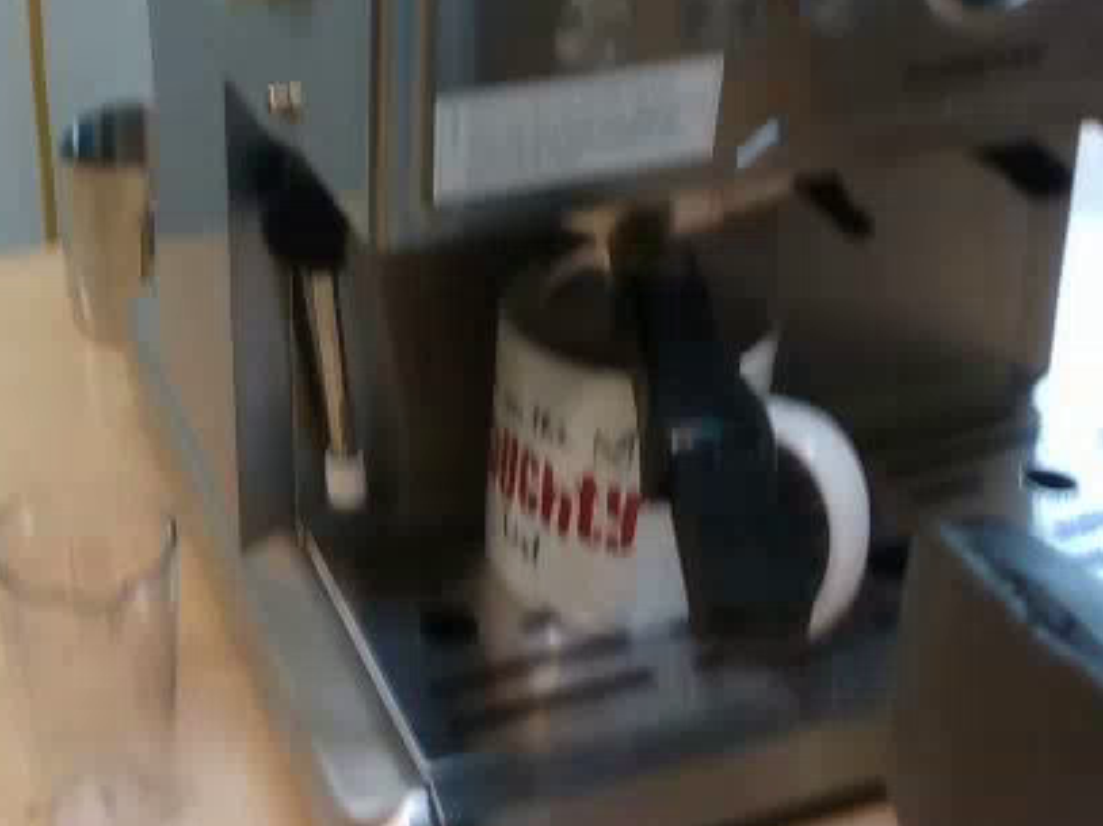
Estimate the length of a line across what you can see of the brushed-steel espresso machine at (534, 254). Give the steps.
Physical span ~ 32.0 cm
Endpoints: (158, 254), (1060, 254)
Apparent span = 1060 - 158 = 902 px
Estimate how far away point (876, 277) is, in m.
0.563
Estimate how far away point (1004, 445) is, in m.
0.578
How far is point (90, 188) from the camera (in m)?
0.690
